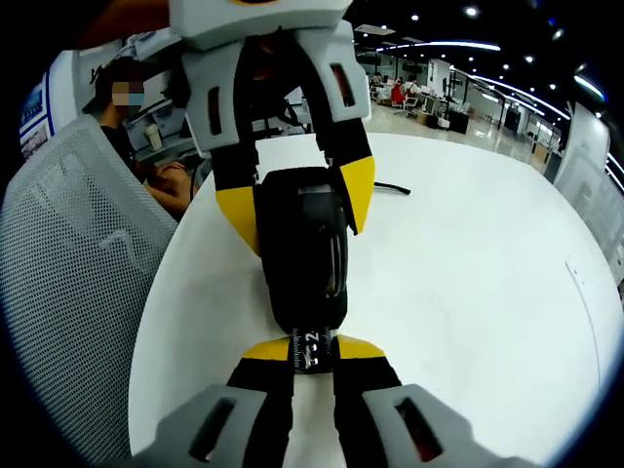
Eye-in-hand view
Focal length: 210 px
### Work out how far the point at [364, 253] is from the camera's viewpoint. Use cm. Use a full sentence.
The point at [364, 253] lies at roughly 17.8 cm from the camera.

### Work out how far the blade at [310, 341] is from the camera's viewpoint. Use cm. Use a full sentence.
The blade at [310, 341] lies at roughly 10.8 cm from the camera.

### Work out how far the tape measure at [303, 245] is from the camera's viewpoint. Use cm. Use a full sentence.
The tape measure at [303, 245] lies at roughly 9.6 cm from the camera.

